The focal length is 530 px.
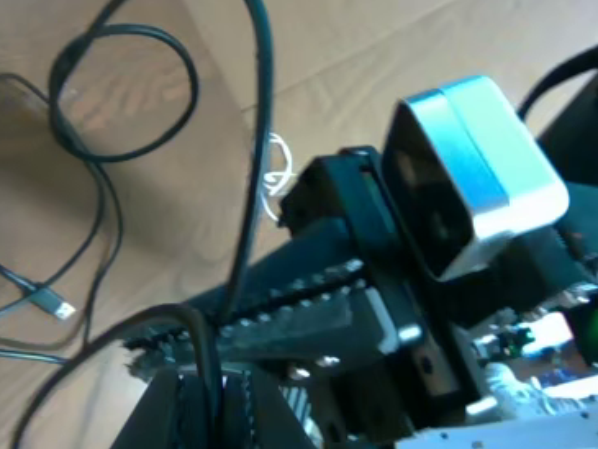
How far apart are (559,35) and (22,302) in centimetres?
83.7

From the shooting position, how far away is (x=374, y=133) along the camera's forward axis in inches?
37.45

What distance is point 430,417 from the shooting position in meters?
0.182

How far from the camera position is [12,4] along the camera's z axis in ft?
1.575

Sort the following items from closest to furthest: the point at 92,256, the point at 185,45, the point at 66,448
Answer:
the point at 66,448
the point at 92,256
the point at 185,45

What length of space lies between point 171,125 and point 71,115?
0.203m

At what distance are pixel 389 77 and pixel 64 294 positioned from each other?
675mm

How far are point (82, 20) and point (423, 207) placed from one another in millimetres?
571

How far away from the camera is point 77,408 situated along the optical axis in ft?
1.266

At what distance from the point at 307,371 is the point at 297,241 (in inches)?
1.68

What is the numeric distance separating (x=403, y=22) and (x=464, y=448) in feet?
2.158

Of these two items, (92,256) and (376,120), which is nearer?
(92,256)

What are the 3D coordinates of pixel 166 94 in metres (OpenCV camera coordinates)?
(-0.185, -0.181, 0.719)

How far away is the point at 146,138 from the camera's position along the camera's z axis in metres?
0.624

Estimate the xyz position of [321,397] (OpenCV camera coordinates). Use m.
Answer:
(0.008, 0.064, 0.202)

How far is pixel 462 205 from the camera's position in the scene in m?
0.127

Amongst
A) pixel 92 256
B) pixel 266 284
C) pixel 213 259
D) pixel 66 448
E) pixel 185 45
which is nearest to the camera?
pixel 266 284

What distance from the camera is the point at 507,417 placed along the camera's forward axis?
46.8cm

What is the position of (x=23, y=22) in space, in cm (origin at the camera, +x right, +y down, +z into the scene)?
(-27.2, -20.1, 48.7)

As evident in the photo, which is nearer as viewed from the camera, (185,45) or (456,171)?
(456,171)

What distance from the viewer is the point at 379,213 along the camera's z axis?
0.189 metres

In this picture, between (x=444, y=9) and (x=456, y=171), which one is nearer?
(x=456, y=171)

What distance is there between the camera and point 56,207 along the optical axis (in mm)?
441
